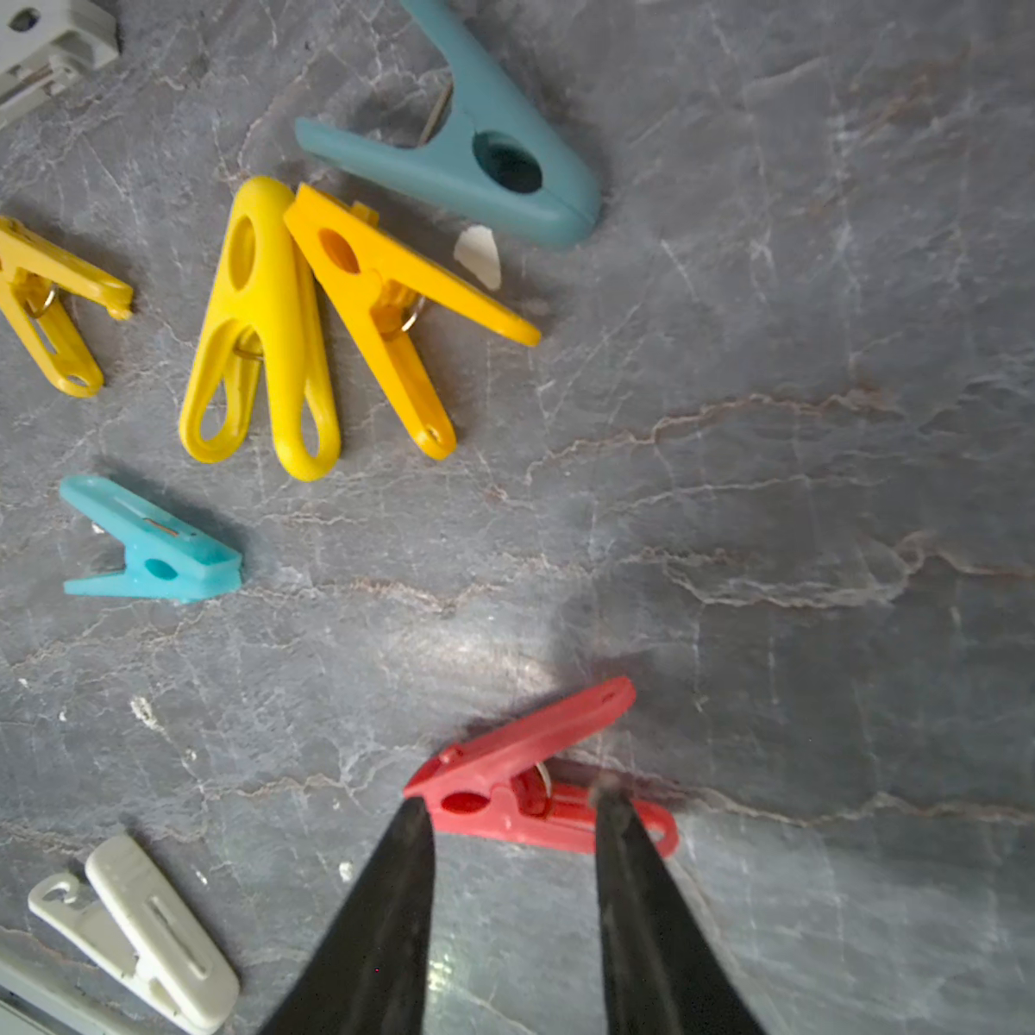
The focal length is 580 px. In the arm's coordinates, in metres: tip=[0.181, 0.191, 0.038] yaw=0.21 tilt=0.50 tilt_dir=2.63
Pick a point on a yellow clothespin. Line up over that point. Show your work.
Yellow clothespin: at (21, 267)
Spot straight below the gripper: (545, 767)
Error right in the image ≈ -0.139 m
Error up in the image ≈ 0.096 m
Image right, in the arm's axes = (cos(yaw), sin(yaw)) = (cos(0.21), sin(0.21)) = (0.978, 0.208)
Image up, in the arm's axes = (-sin(yaw), cos(yaw)) = (-0.208, 0.978)
Move = error right · image right + error up · image up = -0.139 · (0.978, 0.208) + 0.096 · (-0.208, 0.978) = (-0.156, 0.065) m
Goal = tip + move = (0.181, 0.191) + (-0.156, 0.065) = (0.025, 0.256) m
Length of the move = √((-0.156)² + 0.065²) = 0.169 m
Lined up before the move (within 0.02 m)? 0.169 ≥ 0.02, so no
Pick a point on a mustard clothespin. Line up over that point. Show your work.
Mustard clothespin: at (263, 299)
Spot straight below the gripper: (545, 767)
Error right in the image ≈ -0.060 m
Error up in the image ≈ 0.084 m
Image right, in the arm's axes = (cos(yaw), sin(yaw)) = (cos(0.21), sin(0.21)) = (0.978, 0.208)
Image up, in the arm's axes = (-sin(yaw), cos(yaw)) = (-0.208, 0.978)
Move = error right · image right + error up · image up = -0.060 · (0.978, 0.208) + 0.084 · (-0.208, 0.978) = (-0.076, 0.070) m
Goal = tip + move = (0.181, 0.191) + (-0.076, 0.070) = (0.105, 0.261) m
Length of the move = √((-0.076)² + 0.070²) = 0.103 m
Lined up before the move (within 0.02 m)? 0.103 ≥ 0.02, so no
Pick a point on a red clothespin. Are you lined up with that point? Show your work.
Red clothespin: at (487, 788)
Spot straight below the gripper: (545, 767)
Error right in the image ≈ -0.012 m
Error up in the image ≈ -0.008 m
Image right, in the arm's axes = (cos(yaw), sin(yaw)) = (cos(0.21), sin(0.21)) = (0.978, 0.208)
Image up, in the arm's axes = (-sin(yaw), cos(yaw)) = (-0.208, 0.978)
Move = error right · image right + error up · image up = -0.012 · (0.978, 0.208) + (-0.008) · (-0.208, 0.978) = (-0.010, -0.010) m
Goal = tip + move = (0.181, 0.191) + (-0.010, -0.010) = (0.171, 0.181) m
Length of the move = √((-0.010)² + (-0.010)²) = 0.014 m
Lined up (within 0.02 m)? 0.014 < 0.02, so yes
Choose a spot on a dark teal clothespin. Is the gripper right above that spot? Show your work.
Dark teal clothespin: at (499, 170)
Spot straight below the gripper: (545, 767)
Error right in the image ≈ -0.010 m
Error up in the image ≈ 0.102 m
Image right, in the arm's axes = (cos(yaw), sin(yaw)) = (cos(0.21), sin(0.21)) = (0.978, 0.208)
Image up, in the arm's axes = (-sin(yaw), cos(yaw)) = (-0.208, 0.978)
Move = error right · image right + error up · image up = -0.010 · (0.978, 0.208) + 0.102 · (-0.208, 0.978) = (-0.031, 0.098) m
Goal = tip + move = (0.181, 0.191) + (-0.031, 0.098) = (0.150, 0.289) m
Length of the move = √((-0.031)² + 0.098²) = 0.103 m
Lined up (within 0.02 m)? 0.103 ≥ 0.02, so no
